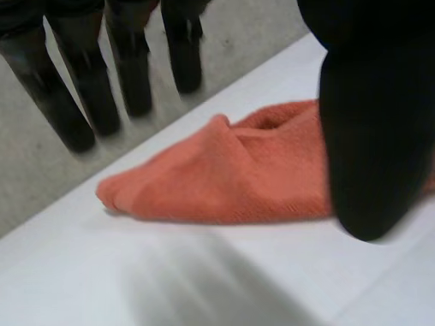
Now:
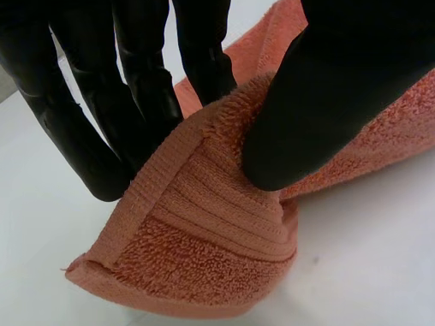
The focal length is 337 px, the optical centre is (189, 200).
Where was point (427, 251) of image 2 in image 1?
out of view
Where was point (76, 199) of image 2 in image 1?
out of view
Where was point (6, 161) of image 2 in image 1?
out of view
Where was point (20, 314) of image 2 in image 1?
out of view
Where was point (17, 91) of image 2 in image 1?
out of view
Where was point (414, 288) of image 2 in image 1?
out of view
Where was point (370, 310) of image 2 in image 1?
out of view
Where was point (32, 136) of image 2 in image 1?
out of view
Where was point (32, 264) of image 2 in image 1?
out of view
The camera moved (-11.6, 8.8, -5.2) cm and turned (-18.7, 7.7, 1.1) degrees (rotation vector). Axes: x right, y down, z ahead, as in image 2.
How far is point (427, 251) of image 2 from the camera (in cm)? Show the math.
In image 1: out of view, so can't triangulate
Depth ≈ 19.1 cm
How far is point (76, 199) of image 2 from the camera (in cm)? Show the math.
In image 1: out of view, so can't triangulate
Depth ≈ 34.6 cm
